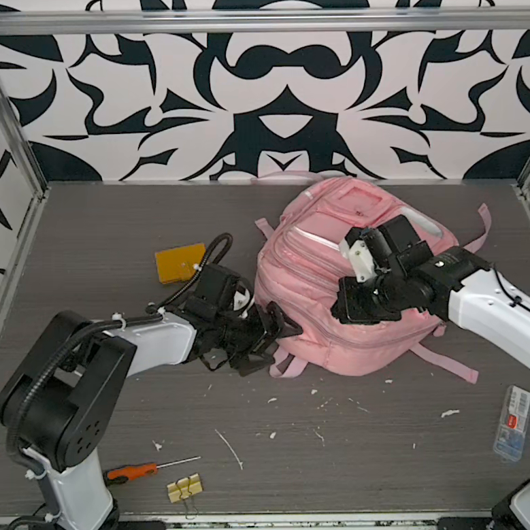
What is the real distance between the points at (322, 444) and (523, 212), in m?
0.762
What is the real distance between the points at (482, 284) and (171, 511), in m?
0.575
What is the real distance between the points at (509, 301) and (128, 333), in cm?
41.1
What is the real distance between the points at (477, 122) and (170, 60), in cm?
69.0
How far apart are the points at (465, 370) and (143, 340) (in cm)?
62.4
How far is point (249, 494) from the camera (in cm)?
80.5
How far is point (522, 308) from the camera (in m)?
0.537
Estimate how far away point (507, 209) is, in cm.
123.8
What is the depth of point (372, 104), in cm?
113.7
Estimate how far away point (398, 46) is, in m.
1.025
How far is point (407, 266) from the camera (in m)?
0.659
